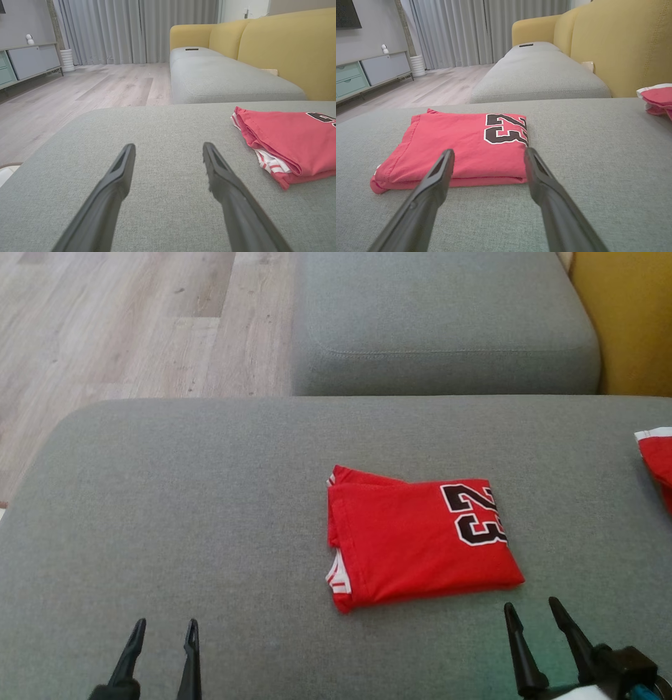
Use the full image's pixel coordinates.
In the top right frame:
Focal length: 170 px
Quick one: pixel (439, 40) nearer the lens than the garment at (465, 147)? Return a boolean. False
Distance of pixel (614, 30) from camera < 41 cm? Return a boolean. False
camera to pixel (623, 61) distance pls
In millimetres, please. 640 mm
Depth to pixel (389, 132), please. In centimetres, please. 35.6 cm
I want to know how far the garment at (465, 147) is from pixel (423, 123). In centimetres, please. 11.7 cm
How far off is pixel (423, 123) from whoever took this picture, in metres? 0.291 m
